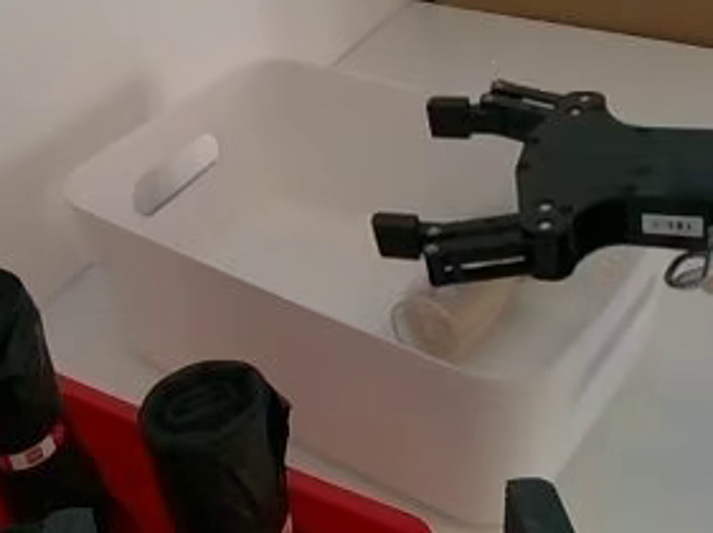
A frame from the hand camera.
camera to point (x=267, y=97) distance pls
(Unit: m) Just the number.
0.667
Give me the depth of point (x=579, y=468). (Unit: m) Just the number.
0.539
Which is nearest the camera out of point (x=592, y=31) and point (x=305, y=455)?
point (x=305, y=455)
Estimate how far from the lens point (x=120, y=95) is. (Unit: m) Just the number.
0.665
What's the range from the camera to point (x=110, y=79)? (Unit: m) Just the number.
0.651
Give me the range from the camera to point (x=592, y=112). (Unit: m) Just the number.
0.416
